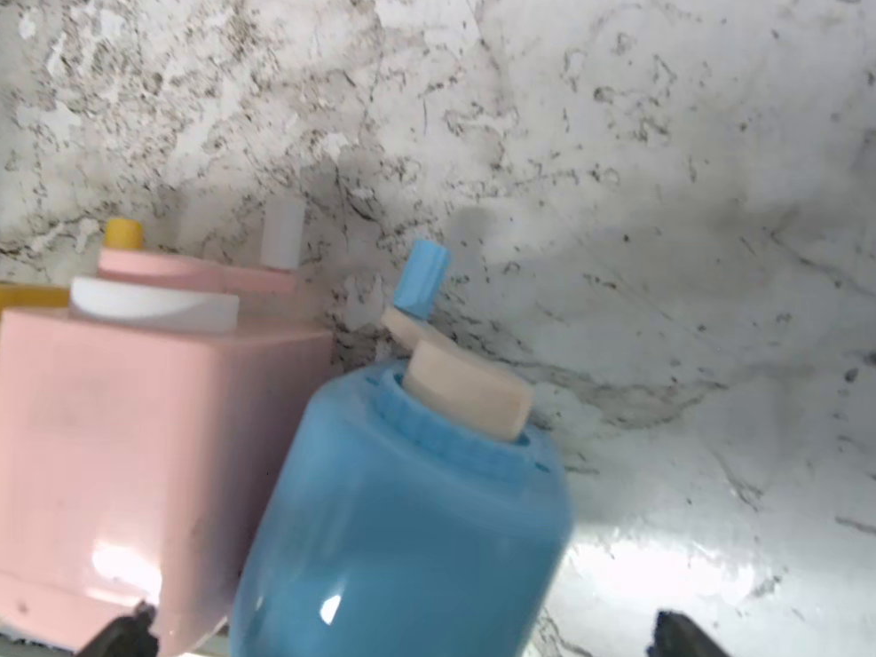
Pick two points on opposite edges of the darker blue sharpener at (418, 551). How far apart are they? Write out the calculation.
Physical span ≈ 5.5 cm
Edge pixels: (273, 491), (543, 603)
Span in pixels = √((543 - 273)² + (603 - 491)²) = 292 px
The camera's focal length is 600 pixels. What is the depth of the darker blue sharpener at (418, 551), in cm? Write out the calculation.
Depth = focal length × physical span / span in pixels = 600 × 5.5 / 292 = 11.3 cm
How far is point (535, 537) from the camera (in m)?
0.11
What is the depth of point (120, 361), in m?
0.12
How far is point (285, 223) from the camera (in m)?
0.18
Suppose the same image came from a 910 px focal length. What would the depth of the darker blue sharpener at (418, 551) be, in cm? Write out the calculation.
Depth = focal length × physical span / span in pixels = 910 × 5.5 / 292 = 17.1 cm
